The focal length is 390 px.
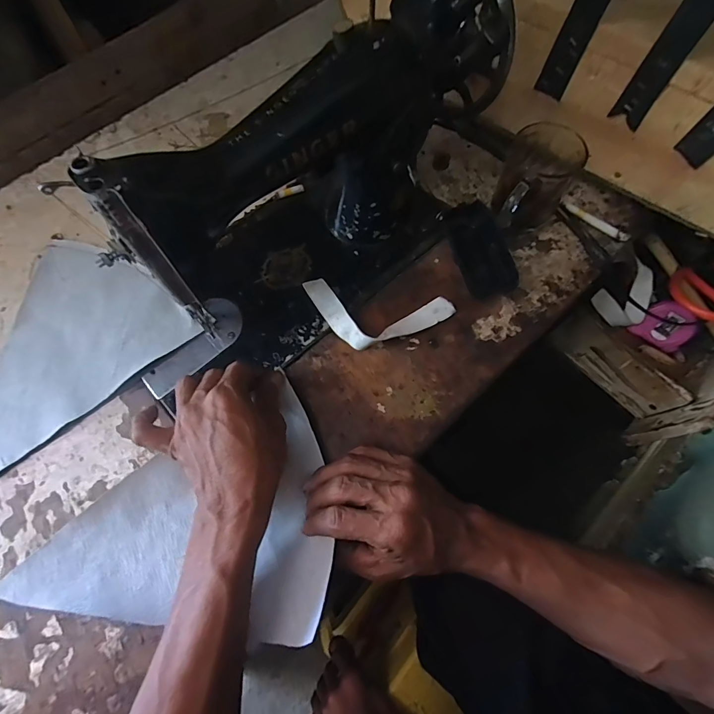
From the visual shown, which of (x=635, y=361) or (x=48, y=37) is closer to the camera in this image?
(x=635, y=361)

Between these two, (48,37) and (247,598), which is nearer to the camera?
(247,598)

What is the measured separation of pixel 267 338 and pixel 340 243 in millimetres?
140

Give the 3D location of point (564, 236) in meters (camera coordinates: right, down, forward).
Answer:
(0.235, -0.137, 0.442)

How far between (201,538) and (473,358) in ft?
0.935

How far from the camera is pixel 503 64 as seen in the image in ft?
1.072

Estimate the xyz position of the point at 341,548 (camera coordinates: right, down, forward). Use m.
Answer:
(-0.012, 0.151, 0.308)

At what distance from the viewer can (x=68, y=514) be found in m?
0.343

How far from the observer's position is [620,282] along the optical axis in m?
0.501

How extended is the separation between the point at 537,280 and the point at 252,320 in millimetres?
309

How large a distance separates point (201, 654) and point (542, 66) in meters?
0.580

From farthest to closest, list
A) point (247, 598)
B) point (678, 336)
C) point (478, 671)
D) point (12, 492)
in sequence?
point (678, 336) > point (478, 671) > point (12, 492) > point (247, 598)

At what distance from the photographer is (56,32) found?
0.516 metres

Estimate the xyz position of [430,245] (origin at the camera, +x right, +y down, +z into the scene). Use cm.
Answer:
(8.3, -12.6, 44.1)

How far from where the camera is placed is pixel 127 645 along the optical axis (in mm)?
306

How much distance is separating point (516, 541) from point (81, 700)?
1.167ft

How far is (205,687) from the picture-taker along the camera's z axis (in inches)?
9.31

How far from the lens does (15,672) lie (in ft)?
0.988

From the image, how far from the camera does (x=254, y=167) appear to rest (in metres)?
0.284

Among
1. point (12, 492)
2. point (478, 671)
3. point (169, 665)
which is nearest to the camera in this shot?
point (169, 665)

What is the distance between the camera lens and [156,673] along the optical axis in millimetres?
239

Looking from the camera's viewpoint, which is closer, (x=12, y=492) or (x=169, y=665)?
(x=169, y=665)

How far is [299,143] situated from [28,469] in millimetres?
376
